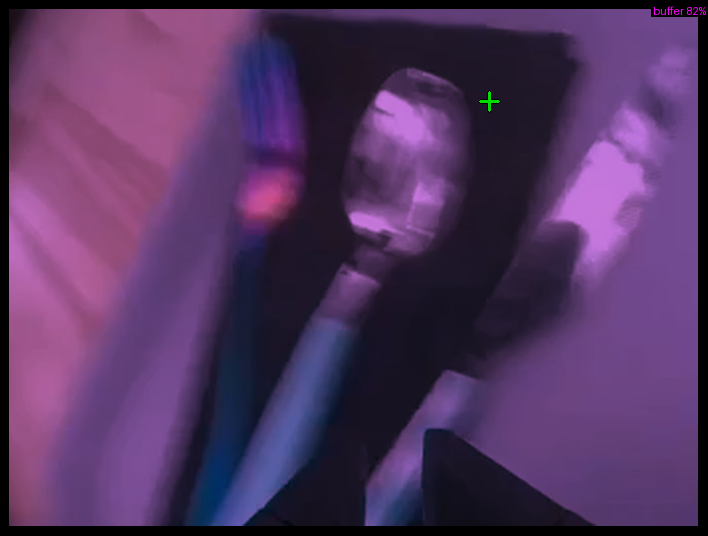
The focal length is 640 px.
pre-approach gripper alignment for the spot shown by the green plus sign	4 cm right, 6 cm up
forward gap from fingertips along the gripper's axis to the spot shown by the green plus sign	12 cm
